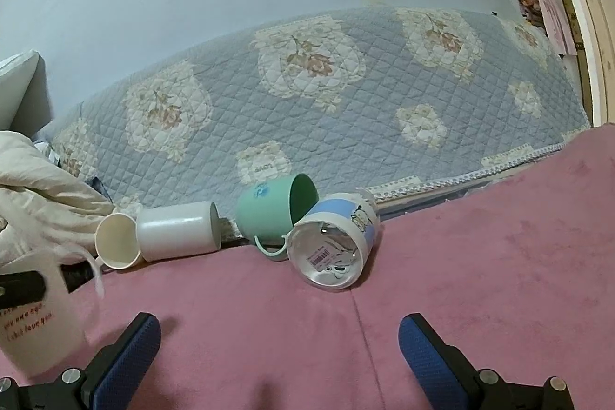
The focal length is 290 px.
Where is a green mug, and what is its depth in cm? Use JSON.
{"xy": [269, 209], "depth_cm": 33.6}
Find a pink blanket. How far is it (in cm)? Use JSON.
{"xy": [279, 402], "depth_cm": 16.6}
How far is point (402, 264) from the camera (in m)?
0.27
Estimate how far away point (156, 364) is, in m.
0.21
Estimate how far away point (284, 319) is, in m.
0.24
